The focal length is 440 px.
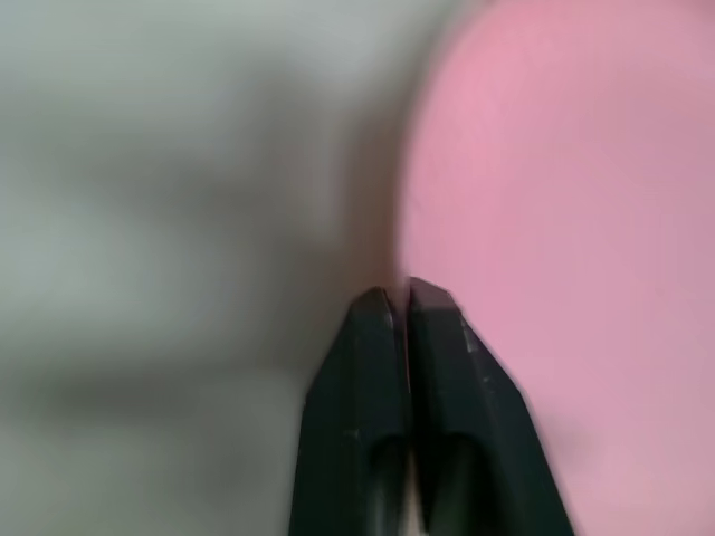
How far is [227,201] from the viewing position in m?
0.108

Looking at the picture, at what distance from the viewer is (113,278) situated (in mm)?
95

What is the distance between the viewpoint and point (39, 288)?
90mm

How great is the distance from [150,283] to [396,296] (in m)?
0.055

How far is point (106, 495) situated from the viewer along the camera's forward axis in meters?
0.084

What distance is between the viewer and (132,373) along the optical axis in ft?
0.301

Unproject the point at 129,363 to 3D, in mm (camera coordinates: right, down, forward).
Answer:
(-47, 20, 92)

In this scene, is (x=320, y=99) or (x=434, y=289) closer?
(x=434, y=289)

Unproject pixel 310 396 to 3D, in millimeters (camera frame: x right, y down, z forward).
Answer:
(-6, 19, 66)

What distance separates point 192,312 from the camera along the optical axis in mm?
99

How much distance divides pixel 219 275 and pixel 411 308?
4.8cm

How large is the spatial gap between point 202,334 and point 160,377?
0.012m

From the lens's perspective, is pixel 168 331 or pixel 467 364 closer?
pixel 467 364

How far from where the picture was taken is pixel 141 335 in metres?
0.094

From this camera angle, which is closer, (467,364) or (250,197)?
(467,364)

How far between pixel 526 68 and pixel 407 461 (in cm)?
10.6

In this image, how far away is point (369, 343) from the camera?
7.1cm

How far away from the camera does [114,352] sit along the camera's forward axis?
0.301ft

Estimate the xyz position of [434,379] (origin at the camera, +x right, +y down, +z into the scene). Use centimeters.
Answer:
(1.2, 1.6, 6.5)
